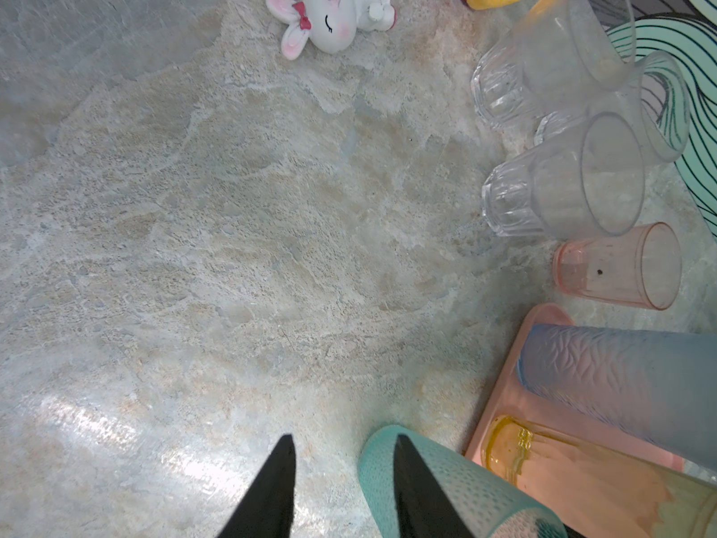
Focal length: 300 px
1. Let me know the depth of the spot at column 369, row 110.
About 0.243m.
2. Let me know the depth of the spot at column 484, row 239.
About 0.297m.
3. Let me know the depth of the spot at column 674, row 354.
About 0.207m.
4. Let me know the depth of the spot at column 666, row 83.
About 0.443m.
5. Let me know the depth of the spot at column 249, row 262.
About 0.200m.
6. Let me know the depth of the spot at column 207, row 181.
About 0.189m.
